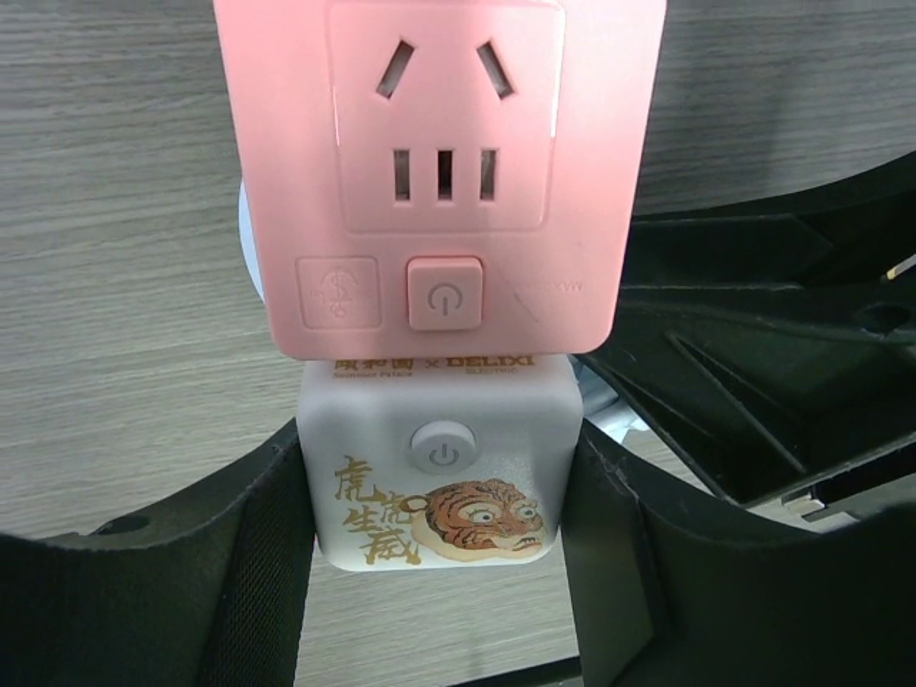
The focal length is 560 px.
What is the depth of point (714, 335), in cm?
13.8
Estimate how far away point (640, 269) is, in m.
0.19
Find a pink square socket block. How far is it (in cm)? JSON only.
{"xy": [437, 149], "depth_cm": 8.3}
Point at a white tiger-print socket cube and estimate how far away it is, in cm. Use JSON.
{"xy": [440, 457], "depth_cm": 10.9}
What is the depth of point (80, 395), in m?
0.19
